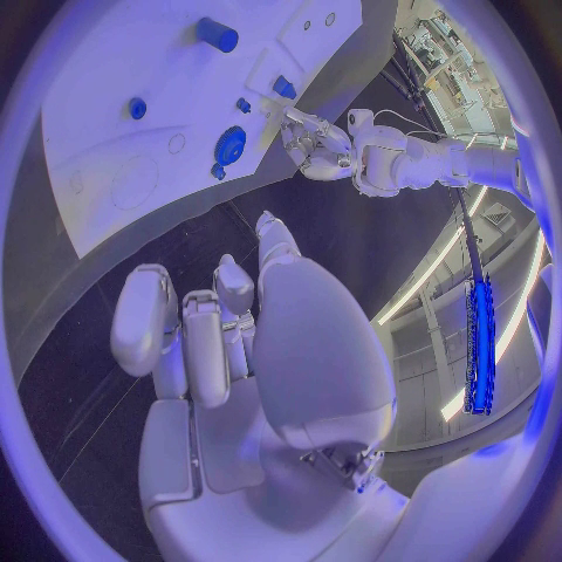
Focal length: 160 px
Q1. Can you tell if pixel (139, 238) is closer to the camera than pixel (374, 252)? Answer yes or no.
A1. Yes

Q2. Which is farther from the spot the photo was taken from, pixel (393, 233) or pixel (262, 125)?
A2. pixel (393, 233)

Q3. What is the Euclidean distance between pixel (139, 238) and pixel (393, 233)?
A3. Just about 130.3 centimetres.

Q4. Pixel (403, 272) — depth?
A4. Approximately 99.9 centimetres.

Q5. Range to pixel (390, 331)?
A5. Estimated at 234.8 centimetres.

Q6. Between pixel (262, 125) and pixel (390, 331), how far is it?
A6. My estimate is 311.8 centimetres.

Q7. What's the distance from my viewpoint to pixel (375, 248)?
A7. Depth: 98.0 centimetres.

